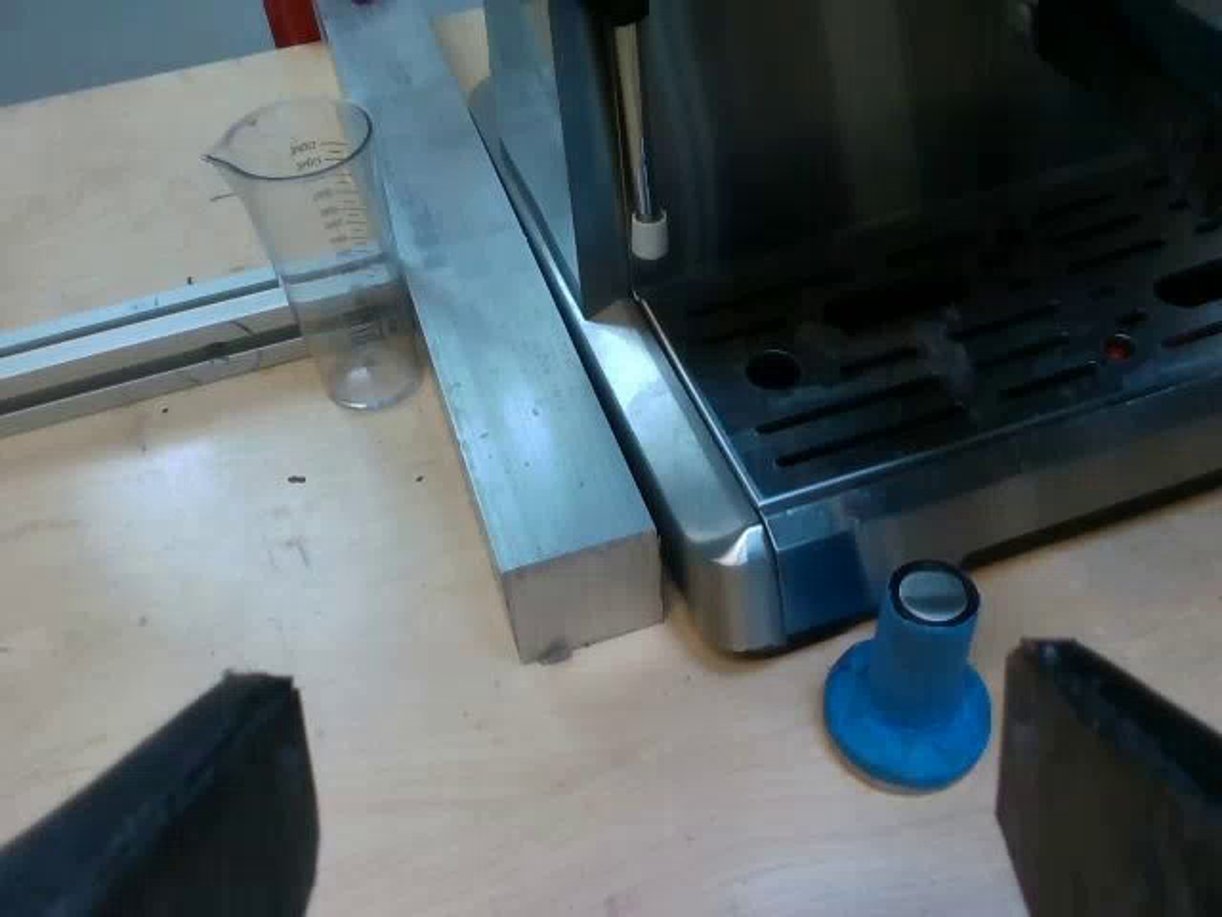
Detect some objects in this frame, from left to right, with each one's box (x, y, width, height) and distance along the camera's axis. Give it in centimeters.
1. metal rectangular bar: [0, 267, 307, 169], 47.7 cm
2. clear plastic measuring cup: [204, 97, 218, 312], 44.0 cm
3. metal rectangular bar: [317, 0, 346, 661], 35.8 cm
4. silver espresso machine: [472, 0, 750, 653], 42.1 cm
5. blue tamper: [825, 562, 166, 229], 33.7 cm

